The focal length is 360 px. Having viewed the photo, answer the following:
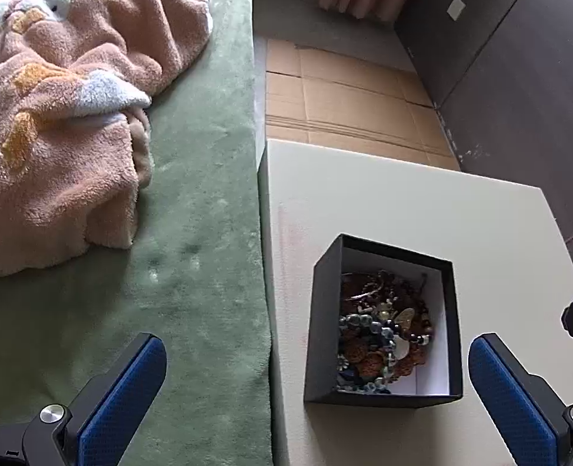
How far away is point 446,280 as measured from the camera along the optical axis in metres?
0.275

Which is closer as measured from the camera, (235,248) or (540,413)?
(540,413)

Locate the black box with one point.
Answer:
(320, 320)

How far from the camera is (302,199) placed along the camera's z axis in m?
0.343

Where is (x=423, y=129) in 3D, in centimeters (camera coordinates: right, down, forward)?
(49.5, -37.8, 121.2)

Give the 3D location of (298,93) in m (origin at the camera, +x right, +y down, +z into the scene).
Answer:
(0.035, -0.457, 1.133)

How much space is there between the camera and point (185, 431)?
0.217 metres

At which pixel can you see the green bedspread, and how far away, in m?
(196, 234), 0.294 m

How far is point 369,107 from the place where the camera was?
1.193m

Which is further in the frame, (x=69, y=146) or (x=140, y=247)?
(x=140, y=247)

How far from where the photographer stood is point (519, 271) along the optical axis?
0.373m

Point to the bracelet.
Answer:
(371, 328)

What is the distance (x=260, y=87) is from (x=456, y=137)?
718 millimetres

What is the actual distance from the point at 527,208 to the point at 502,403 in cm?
46.6

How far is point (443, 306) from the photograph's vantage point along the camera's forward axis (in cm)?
26.8

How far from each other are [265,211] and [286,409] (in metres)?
0.175

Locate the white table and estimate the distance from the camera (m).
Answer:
(489, 234), 0.391 m

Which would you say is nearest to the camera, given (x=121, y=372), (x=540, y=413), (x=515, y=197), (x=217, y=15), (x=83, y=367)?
(x=540, y=413)

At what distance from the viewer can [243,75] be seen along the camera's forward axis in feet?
1.409

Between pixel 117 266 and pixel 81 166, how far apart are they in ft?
0.269

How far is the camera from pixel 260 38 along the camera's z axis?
1261 mm
